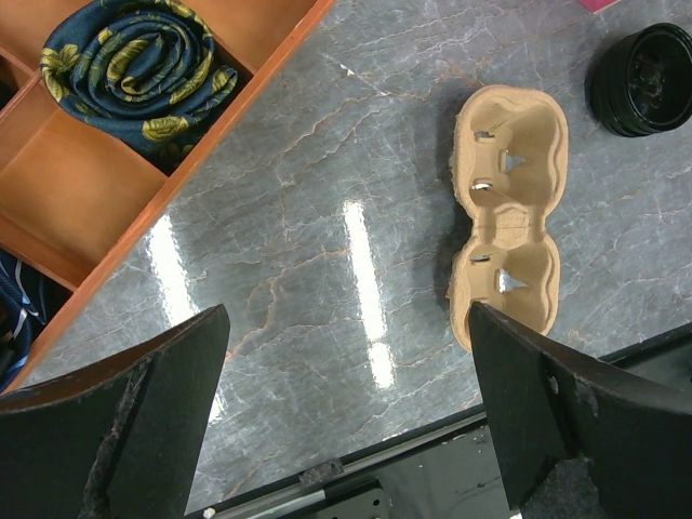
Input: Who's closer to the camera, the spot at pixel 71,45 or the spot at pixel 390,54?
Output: The spot at pixel 71,45
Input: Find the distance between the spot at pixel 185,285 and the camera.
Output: 0.312 meters
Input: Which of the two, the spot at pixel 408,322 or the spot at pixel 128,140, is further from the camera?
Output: The spot at pixel 408,322
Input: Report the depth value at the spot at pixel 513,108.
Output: 0.329 meters
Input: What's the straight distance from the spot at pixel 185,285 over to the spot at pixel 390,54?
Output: 0.239 meters
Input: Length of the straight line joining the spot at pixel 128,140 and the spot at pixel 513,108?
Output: 0.273 meters
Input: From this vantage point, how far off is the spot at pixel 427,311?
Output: 0.379 meters
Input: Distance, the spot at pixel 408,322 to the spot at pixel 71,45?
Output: 0.301 meters
